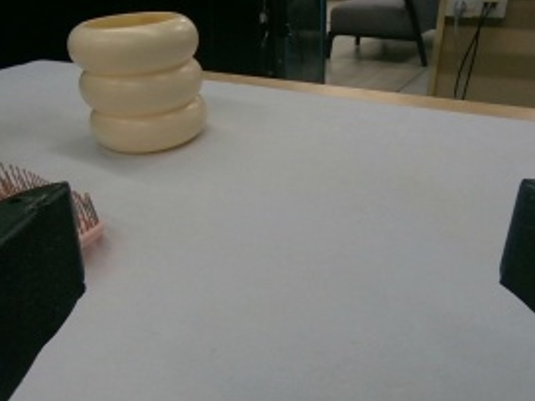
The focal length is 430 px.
> For a 5 cm opening, is the cream cup narrow enough? Return a boolean.
False
> Can you tell how far the cream cup is from the camera? Reply in plain English.
About 33.0 cm from the camera.
